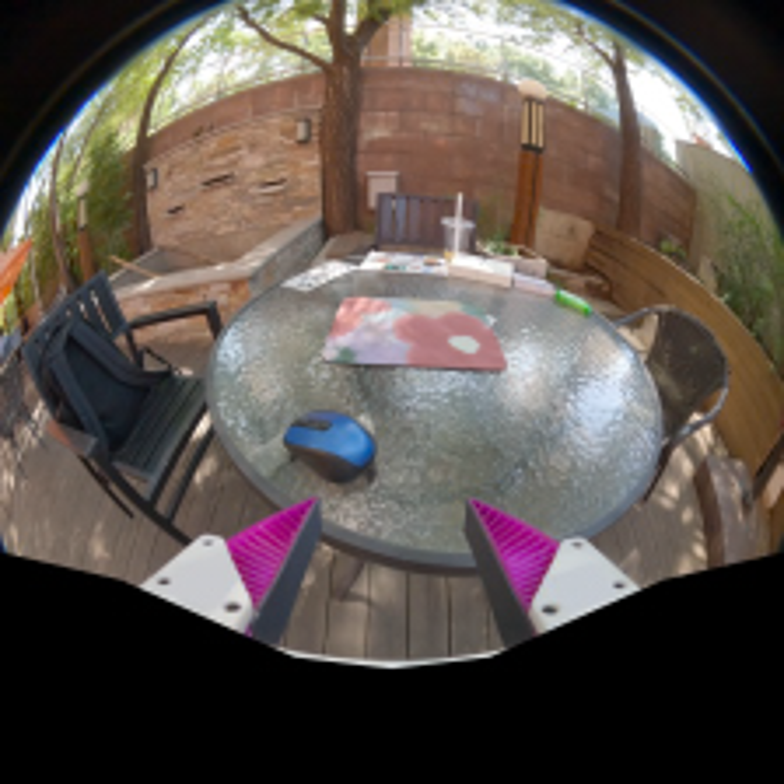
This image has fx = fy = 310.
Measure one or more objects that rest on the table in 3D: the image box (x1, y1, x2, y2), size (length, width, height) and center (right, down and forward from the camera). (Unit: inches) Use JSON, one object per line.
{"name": "blue computer mouse", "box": [284, 410, 374, 483], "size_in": [3.3, 1.9, 1.3], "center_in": [-2.3, 2.0, 10.8]}

